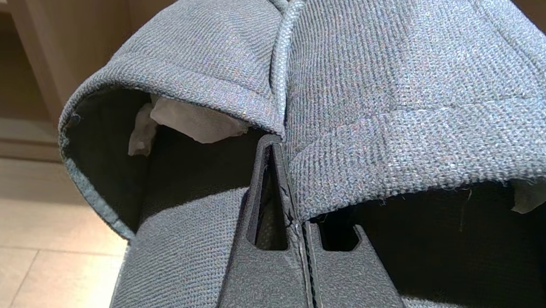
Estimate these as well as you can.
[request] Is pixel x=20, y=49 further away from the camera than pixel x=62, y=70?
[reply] Yes.
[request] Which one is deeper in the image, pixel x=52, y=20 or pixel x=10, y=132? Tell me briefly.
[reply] Of pixel x=10, y=132 and pixel x=52, y=20, the one farther from the camera is pixel x=10, y=132.
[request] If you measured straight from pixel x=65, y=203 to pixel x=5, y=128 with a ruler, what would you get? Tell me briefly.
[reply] The estimated distance from pixel x=5, y=128 to pixel x=65, y=203 is 260 mm.
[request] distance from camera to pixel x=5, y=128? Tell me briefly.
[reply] The z-distance from the camera to pixel x=5, y=128 is 853 mm.
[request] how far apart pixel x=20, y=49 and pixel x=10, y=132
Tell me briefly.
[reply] The estimated distance from pixel x=10, y=132 to pixel x=20, y=49 is 388 mm.
